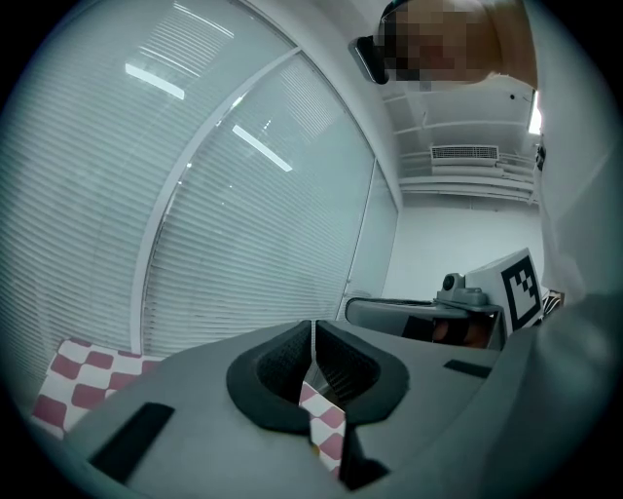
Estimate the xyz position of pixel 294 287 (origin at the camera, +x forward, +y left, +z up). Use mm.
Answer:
(706, 90, -194)

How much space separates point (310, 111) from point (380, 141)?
1102 millimetres

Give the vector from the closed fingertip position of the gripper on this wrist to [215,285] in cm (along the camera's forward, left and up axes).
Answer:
(33.2, 34.0, -7.1)

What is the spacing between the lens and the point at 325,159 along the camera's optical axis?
0.77m

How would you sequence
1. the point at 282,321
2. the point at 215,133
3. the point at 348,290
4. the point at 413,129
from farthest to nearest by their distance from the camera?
the point at 413,129 > the point at 348,290 > the point at 282,321 > the point at 215,133

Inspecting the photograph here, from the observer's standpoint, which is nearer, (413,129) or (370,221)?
(370,221)

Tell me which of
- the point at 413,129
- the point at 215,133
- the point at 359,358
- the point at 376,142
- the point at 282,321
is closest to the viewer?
the point at 359,358

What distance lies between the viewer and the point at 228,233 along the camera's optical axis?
18.16 inches

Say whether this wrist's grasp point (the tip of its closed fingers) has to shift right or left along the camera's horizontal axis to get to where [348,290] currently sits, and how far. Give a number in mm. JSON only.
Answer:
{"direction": "right", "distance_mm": 269}

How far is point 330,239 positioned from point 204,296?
688 mm

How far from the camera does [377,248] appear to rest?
1437 mm

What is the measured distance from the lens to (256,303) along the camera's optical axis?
562mm

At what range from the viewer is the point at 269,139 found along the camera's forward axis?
51.4 cm

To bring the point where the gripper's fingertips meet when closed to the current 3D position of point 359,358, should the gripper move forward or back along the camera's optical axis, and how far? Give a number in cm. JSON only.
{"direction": "back", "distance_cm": 4.9}

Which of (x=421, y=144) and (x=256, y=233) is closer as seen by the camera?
(x=256, y=233)

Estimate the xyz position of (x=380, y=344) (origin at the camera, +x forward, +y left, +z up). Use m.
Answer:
(0.065, -0.035, -0.050)

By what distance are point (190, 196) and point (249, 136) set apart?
1.029 ft

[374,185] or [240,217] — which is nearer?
[240,217]

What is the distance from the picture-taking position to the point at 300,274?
0.72 metres

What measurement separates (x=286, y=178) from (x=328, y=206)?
12.26 inches

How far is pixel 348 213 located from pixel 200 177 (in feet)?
2.86

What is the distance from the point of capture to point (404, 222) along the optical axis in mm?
1968

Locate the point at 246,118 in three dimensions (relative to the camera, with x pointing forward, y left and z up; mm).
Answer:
(427, 254, 503)

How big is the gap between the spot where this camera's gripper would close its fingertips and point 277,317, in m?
0.62

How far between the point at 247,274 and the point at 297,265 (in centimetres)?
24.8

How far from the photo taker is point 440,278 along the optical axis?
4.852ft

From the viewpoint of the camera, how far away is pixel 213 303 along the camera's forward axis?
43.8 centimetres
